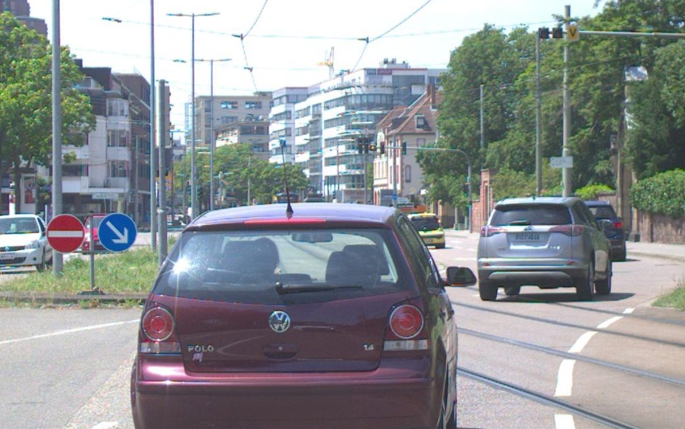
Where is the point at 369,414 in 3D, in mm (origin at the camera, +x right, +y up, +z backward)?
(128, -938, -10812)

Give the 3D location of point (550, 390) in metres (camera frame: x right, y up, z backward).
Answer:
(1.64, -1.38, -18.12)

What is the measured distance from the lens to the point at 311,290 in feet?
36.9

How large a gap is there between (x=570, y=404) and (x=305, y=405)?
613 cm

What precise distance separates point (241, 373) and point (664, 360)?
36.0 ft

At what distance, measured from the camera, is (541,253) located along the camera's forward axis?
35302 mm

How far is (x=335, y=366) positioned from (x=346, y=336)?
0.49ft

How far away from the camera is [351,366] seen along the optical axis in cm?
1088

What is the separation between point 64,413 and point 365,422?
582cm

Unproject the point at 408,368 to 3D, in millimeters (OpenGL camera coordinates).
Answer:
(315, -728, -10886)

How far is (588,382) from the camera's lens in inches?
740

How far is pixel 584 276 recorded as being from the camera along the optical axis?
116 ft

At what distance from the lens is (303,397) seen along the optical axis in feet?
35.6

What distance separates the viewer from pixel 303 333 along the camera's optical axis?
1072 centimetres

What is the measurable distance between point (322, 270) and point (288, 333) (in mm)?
397

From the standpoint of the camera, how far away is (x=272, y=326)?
10885mm

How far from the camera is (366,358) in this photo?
10857mm

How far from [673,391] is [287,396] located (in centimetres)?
764
